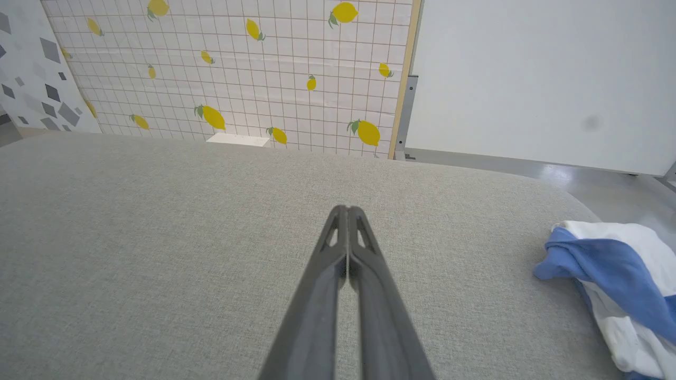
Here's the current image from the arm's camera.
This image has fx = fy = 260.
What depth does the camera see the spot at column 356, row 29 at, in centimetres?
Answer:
74.7 centimetres
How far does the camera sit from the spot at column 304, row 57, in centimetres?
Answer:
81.2 centimetres
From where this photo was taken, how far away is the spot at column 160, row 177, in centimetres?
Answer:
36.1 centimetres
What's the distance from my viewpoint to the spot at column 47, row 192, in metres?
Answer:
0.327 metres
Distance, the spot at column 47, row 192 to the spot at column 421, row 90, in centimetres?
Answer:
101.7 centimetres
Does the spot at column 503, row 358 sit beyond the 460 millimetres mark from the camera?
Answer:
no
